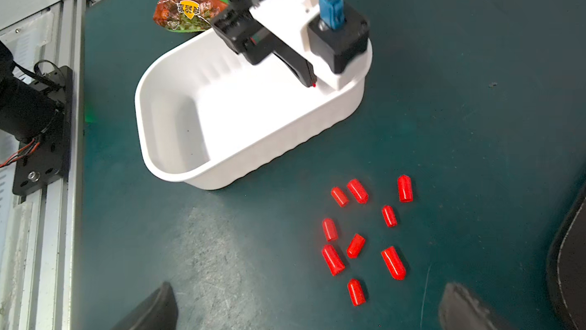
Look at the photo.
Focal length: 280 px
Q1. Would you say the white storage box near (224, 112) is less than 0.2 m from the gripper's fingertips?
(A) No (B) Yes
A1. (A) No

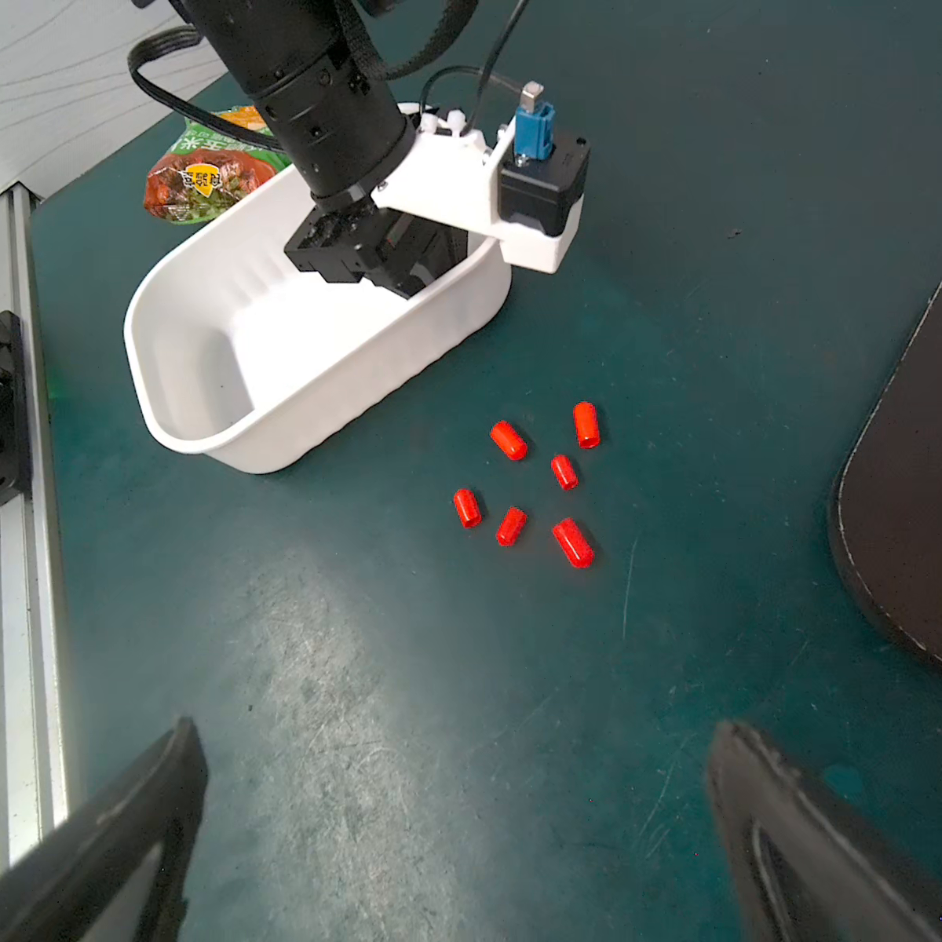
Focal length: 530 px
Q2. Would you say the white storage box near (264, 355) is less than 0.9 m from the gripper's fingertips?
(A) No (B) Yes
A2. (B) Yes

